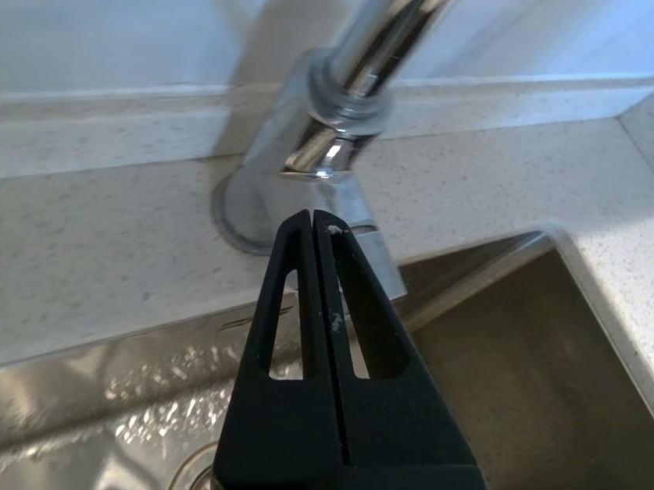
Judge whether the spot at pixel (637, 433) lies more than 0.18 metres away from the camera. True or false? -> true
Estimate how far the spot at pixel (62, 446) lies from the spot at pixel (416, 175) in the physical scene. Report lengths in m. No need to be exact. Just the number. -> 0.35
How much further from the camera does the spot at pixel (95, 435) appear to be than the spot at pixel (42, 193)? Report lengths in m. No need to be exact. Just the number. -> 0.15
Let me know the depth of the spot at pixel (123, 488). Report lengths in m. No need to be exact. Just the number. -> 0.40
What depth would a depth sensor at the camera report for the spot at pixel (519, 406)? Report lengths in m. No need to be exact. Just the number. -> 0.41
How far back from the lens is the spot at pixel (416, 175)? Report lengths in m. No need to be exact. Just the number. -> 0.39
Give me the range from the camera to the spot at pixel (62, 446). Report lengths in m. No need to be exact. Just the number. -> 0.39
